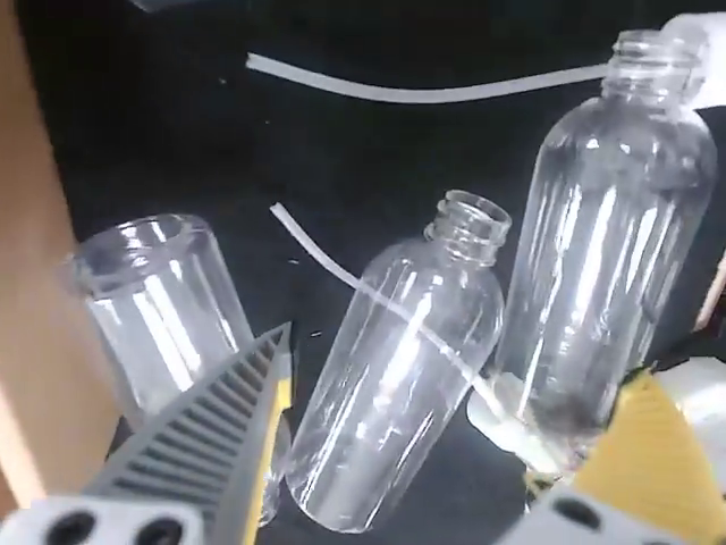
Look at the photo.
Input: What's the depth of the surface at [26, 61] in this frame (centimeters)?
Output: 13.7 cm
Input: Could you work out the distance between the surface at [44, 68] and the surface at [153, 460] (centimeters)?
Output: 11.2 cm
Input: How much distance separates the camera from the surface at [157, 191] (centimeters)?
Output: 15.6 cm
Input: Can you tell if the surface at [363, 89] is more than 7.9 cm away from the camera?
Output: yes
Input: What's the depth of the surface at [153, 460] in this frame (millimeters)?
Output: 85 mm
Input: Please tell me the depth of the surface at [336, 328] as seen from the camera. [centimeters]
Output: 18.2 cm
